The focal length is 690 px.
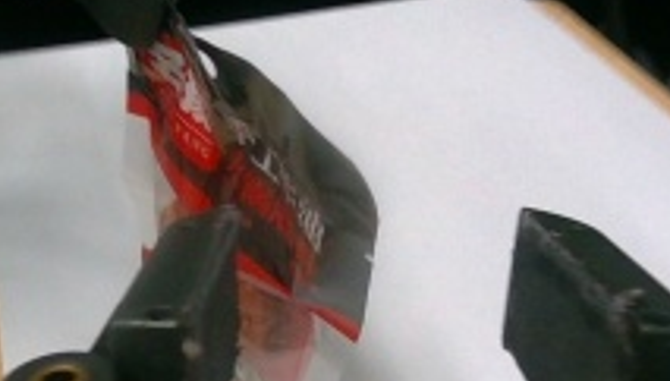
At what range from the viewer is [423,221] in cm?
43.9

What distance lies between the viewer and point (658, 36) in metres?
1.587

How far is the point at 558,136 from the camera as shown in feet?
1.689

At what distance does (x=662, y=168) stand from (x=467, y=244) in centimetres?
17.3

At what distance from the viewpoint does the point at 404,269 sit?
1.338 feet

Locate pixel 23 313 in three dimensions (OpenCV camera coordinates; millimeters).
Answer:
(-169, 67, 361)

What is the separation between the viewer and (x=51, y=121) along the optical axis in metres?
0.482

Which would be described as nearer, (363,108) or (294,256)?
(294,256)

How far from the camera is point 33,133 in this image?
0.470 m

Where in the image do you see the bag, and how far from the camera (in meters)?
[281,209], 0.179 meters

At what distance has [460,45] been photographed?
60.2 cm

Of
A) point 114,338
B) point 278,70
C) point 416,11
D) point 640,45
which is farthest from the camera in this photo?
point 640,45

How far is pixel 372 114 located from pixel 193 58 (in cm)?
34.1

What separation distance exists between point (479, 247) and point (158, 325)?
37.4cm

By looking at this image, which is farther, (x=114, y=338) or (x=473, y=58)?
(x=473, y=58)

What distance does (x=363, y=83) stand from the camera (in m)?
0.548

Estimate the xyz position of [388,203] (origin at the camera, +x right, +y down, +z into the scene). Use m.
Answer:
(0.034, 0.009, 0.449)

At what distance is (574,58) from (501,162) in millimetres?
166
